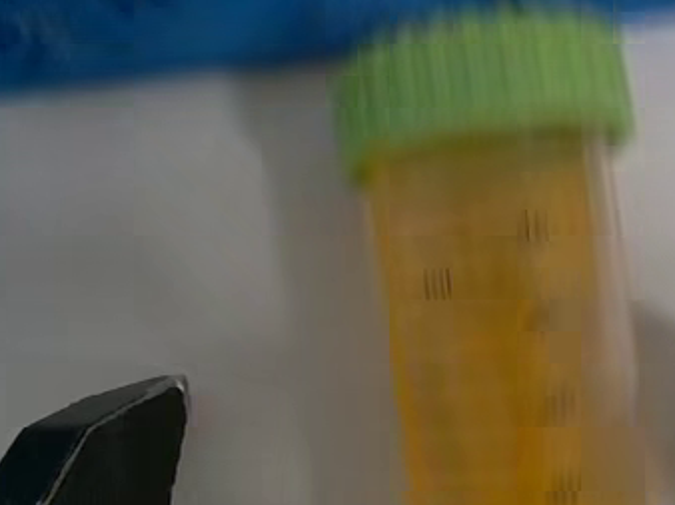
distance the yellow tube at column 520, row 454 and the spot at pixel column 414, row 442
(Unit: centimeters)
~1.4 cm

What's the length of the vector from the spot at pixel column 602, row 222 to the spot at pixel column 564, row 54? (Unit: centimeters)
~1.9 cm

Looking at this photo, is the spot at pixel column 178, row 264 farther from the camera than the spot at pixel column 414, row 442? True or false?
true

